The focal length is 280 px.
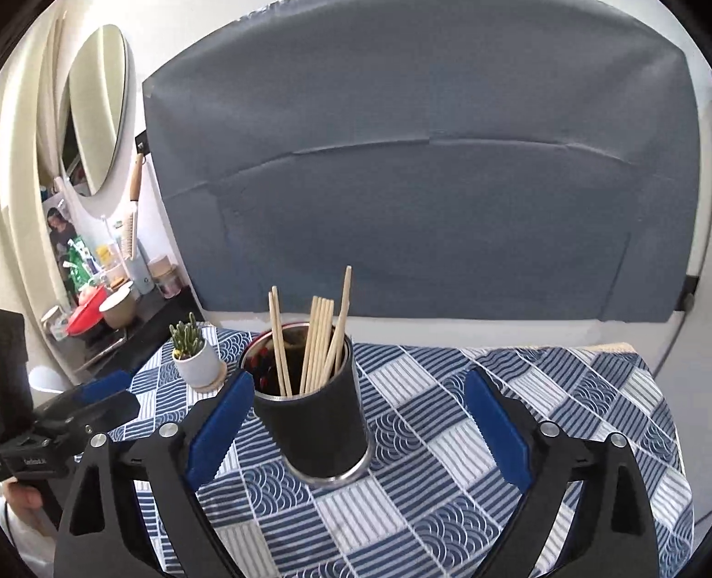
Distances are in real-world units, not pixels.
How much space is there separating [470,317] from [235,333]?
45.9 cm

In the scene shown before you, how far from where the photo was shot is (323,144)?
1.272 feet

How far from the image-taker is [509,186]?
0.347 m

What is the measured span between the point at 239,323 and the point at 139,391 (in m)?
0.300

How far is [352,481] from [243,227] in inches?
18.25

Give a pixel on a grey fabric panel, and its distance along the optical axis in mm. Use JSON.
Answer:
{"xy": [425, 173], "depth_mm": 374}

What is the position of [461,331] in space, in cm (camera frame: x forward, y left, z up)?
(47.1, -18.7, -7.4)

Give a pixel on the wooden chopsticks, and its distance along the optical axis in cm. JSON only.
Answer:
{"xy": [320, 343], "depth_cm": 26.5}

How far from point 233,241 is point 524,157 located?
53.7cm

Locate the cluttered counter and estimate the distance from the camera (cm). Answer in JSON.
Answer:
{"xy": [141, 329], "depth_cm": 49.5}

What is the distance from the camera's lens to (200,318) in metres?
0.672

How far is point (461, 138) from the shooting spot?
13.15 inches

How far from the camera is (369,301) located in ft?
1.690

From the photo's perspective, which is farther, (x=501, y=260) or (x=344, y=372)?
(x=501, y=260)

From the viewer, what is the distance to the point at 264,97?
365mm

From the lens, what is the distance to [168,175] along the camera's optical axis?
48.7cm

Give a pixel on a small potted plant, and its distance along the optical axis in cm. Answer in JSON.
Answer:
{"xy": [196, 361], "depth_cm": 38.3}

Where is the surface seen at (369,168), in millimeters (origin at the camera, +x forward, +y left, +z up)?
(391, -21, 179)

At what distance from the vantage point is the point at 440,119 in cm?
32.8

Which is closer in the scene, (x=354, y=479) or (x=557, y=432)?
(x=557, y=432)

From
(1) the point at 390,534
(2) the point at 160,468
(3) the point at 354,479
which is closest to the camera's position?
(2) the point at 160,468

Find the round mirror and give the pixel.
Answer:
(100, 109)
